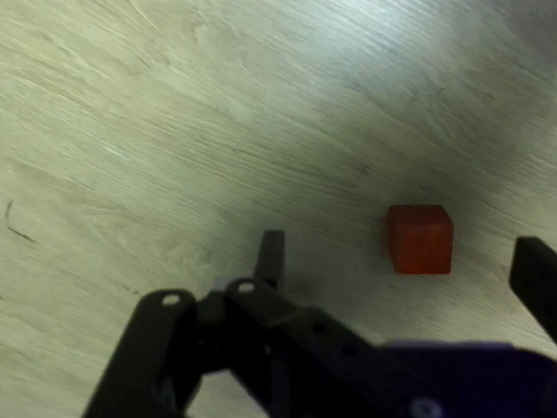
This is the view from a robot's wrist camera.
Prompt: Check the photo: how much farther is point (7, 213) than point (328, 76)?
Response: Around 7.2 cm

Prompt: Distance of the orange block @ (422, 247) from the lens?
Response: Around 28.2 cm

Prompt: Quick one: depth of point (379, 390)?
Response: Around 7.1 cm

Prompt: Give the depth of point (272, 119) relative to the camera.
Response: Around 31.4 cm

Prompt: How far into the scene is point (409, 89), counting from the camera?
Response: Around 29.4 cm

